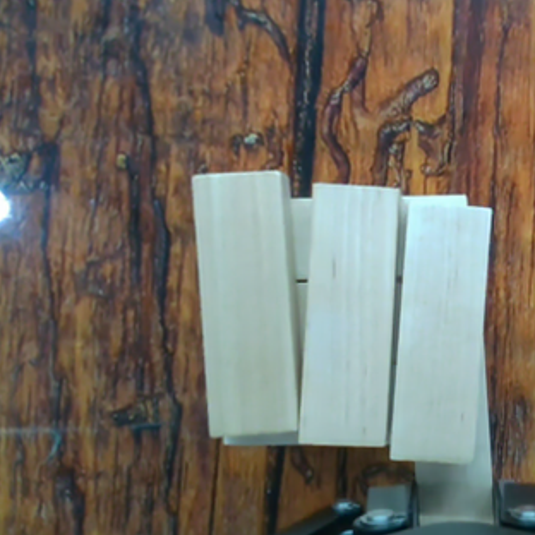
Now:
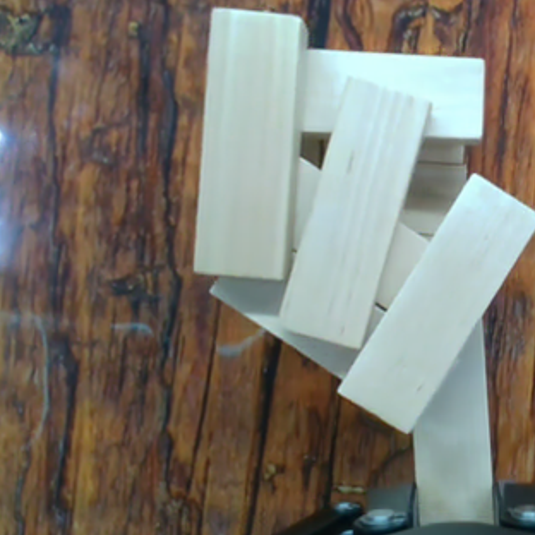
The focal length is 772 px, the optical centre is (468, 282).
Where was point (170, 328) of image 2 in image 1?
[173, 455]
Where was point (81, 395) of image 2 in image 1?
[89, 527]
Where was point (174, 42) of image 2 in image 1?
[162, 171]
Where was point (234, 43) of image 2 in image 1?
[218, 207]
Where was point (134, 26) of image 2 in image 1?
[122, 158]
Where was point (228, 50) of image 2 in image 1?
[214, 214]
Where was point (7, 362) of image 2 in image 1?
[14, 499]
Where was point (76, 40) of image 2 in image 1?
[65, 176]
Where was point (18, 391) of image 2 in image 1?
[26, 527]
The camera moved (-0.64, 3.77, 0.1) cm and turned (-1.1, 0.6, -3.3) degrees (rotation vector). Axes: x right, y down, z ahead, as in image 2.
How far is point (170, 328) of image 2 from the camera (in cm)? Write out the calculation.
Match in image 1: (173, 455)
Lens distortion: small
Without the rotation = (173, 455) rotated by (1.1, -0.6, 3.3) degrees = (156, 423)
Disparity in y = 423 - 328 = 95 px
Pixels from centre = 423 - 282 = 141 px
Depth = (focal length * move down - pixels from centre * move ahead) / disparity = (772 * 3.77 - 141 * 0.1) / 95 = (2910.44 - 14.1) / 95 = 2896.34 / 95 = 30.5 cm
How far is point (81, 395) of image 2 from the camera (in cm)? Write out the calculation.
Match in image 1: (89, 527)
Lens distortion: small
Without the rotation = (89, 527) rotated by (1.1, -0.6, 3.3) degrees = (68, 490)
Disparity in y = 490 - 395 = 95 px
Pixels from centre = 490 - 282 = 208 px
Depth = (focal length * move down - pixels from centre * move ahead) / disparity = (772 * 3.77 - 208 * 0.1) / 95 = (2910.44 - 20.8) / 95 = 2889.64 / 95 = 30.4 cm
